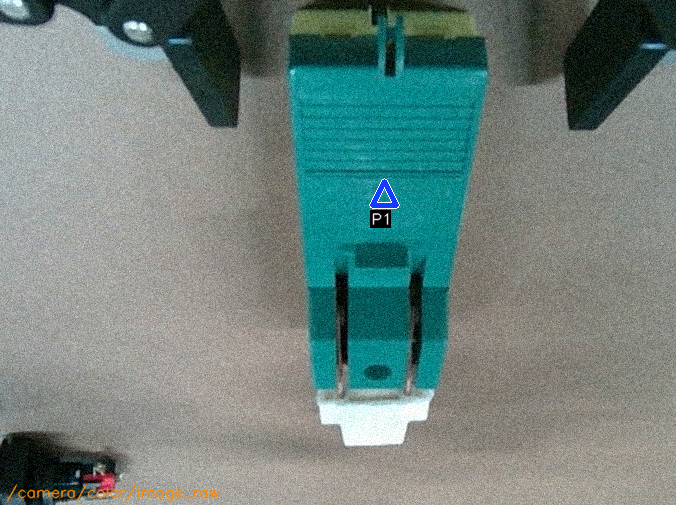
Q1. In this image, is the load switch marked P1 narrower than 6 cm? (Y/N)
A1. Y

